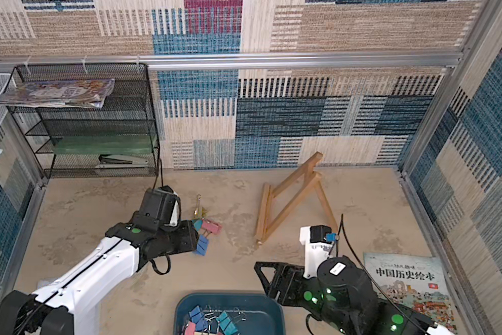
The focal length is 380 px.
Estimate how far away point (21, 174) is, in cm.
116.6
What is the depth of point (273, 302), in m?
0.878
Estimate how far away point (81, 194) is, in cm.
118.0
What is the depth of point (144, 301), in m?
0.955
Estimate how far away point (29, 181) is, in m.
1.219
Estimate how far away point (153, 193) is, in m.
0.696
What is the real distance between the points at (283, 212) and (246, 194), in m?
0.204
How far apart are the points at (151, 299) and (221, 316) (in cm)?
18.6
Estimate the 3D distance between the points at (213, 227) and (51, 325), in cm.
65.7
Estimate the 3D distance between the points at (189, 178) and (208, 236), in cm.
24.4
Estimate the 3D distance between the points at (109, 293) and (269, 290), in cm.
26.5
